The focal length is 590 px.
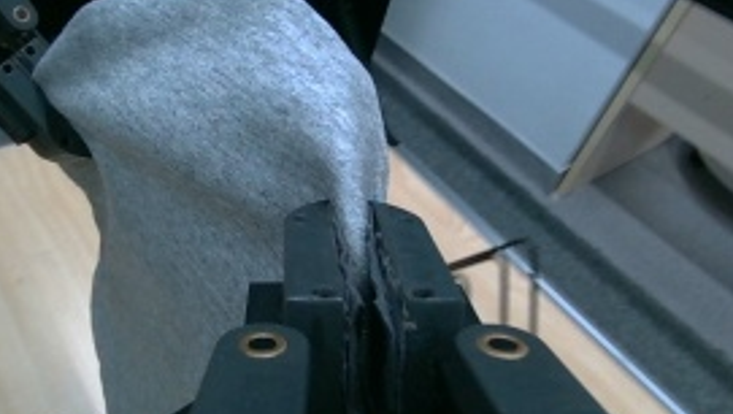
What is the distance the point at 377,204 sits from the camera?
11.5 cm

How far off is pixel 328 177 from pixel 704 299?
1.603 metres

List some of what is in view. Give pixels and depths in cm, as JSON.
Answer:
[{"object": "cloth", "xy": [201, 117], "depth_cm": 13.0}]

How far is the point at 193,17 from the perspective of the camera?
0.445 feet

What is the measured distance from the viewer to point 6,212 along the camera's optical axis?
0.487 m

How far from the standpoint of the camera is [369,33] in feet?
5.465

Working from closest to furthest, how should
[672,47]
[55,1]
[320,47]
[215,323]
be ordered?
1. [320,47]
2. [215,323]
3. [55,1]
4. [672,47]

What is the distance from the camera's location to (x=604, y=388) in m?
0.513

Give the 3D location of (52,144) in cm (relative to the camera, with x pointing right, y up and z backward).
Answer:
(-10.4, 2.1, -18.4)

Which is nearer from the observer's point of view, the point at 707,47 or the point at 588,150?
the point at 707,47

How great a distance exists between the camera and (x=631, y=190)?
1729 millimetres

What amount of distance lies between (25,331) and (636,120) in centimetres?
155.2

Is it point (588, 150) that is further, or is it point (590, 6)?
point (588, 150)

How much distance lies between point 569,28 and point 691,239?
65.2 cm

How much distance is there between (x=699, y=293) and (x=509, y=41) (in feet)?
2.528

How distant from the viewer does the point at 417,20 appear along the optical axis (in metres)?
1.802

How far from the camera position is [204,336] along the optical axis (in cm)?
16.0

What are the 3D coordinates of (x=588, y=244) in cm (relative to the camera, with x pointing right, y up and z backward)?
(54.6, -9.5, -153.1)
